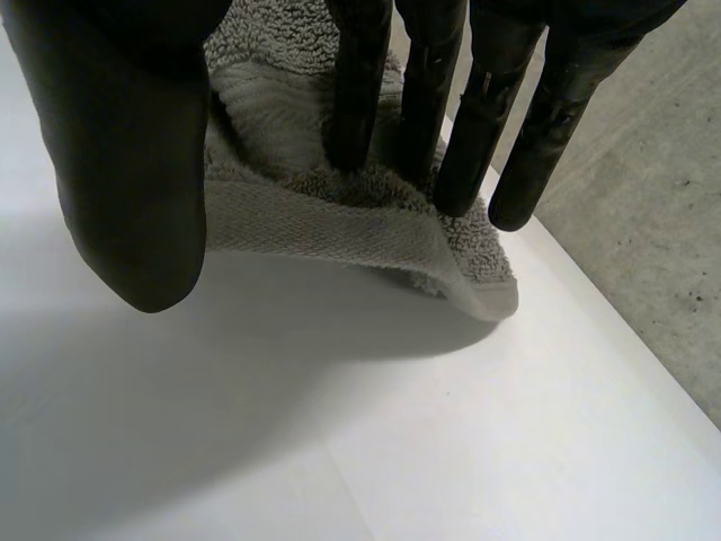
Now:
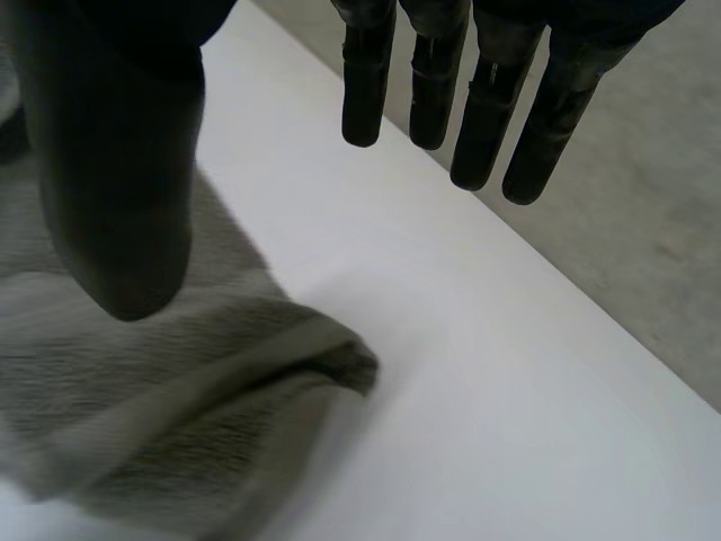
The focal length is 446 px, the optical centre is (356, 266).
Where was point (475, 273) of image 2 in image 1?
[651, 420]
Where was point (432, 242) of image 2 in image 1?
[600, 367]
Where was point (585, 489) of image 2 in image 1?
out of view
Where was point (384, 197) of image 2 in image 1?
[545, 297]
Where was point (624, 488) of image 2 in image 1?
out of view
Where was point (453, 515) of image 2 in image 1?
out of view
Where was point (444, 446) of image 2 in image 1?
out of view
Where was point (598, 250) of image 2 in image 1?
out of view
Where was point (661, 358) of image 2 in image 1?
out of view
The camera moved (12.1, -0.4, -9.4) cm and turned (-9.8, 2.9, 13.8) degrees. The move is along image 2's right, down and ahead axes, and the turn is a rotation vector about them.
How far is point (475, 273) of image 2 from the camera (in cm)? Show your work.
In image 1: (651, 420)
Lens distortion: small
Corrected for the turn = (651, 420) rotated by (9.8, -2.9, -13.8) degrees = (629, 269)
Disparity in x = 629 - 475 = 154 px
Pixels from centre = 629 - 356 = 273 px
Depth = (focal length * move right - pixels from centre * move ahead) / disparity = (446 * 12.1 - 273 * (-9.4)) / 154 = (5396.6 - (-2566.2)) / 154 = 7962.8 / 154 = 51.7 cm
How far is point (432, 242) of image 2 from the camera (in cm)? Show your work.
In image 1: (600, 367)
Lens distortion: small
Corrected for the turn = (600, 367) rotated by (9.8, -2.9, -13.8) degrees = (576, 233)
Disparity in x = 576 - 432 = 144 px
Pixels from centre = 576 - 356 = 220 px
Depth = (focal length * move right - pixels from centre * move ahead) / disparity = (446 * 12.1 - 220 * (-9.4)) / 144 = (5396.6 - (-2068)) / 144 = 7464.6 / 144 = 51.8 cm
